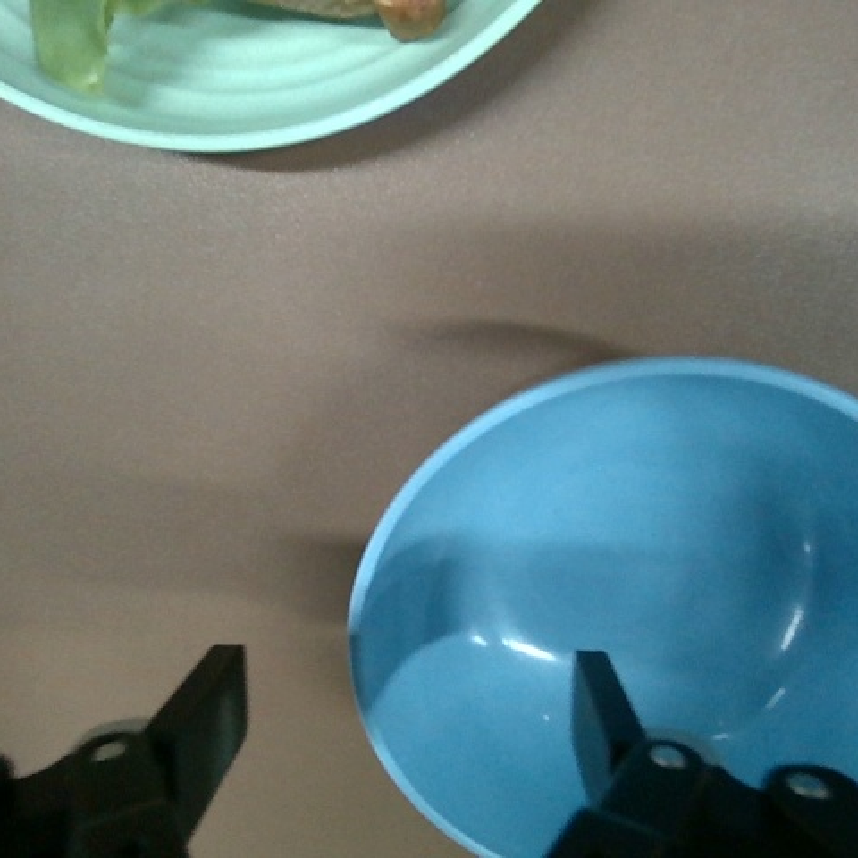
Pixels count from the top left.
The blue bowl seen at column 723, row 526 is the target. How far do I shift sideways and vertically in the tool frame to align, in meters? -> 0.084 m right, 0.036 m up
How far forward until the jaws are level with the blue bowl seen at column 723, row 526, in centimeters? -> 2.6 cm
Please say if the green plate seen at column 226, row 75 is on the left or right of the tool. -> Left
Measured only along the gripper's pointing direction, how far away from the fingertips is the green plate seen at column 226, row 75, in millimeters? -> 9 mm
